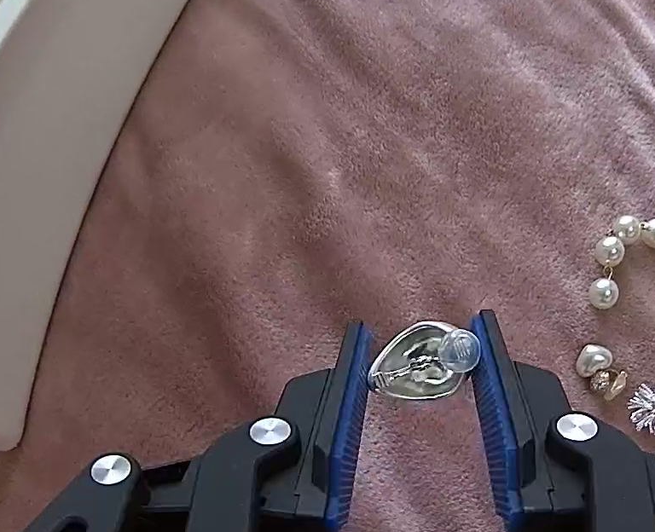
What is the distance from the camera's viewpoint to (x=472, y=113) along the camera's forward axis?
207 millimetres

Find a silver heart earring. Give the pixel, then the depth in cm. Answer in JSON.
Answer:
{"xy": [419, 365], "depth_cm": 11.8}

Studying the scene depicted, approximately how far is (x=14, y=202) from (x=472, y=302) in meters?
0.17

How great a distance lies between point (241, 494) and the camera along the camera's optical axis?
7.1 centimetres

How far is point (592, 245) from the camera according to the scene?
18.3 cm

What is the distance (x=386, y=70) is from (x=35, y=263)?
0.555 ft

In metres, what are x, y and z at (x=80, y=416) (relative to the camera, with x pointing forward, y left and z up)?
(0.188, 0.100, -0.062)

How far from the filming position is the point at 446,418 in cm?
17.3

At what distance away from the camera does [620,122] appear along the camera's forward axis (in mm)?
196

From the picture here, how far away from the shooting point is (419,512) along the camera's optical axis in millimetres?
163

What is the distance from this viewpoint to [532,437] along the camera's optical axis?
0.251 ft

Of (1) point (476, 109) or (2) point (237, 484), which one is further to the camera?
(1) point (476, 109)

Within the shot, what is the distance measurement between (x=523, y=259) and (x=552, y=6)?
134 mm

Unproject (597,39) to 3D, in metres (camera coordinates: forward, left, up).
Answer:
(0.209, -0.127, 0.107)

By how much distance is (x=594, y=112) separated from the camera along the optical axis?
199 mm

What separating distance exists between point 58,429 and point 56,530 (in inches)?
5.77

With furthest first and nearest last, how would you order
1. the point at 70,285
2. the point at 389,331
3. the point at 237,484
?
1. the point at 70,285
2. the point at 389,331
3. the point at 237,484

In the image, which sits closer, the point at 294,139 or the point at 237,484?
the point at 237,484
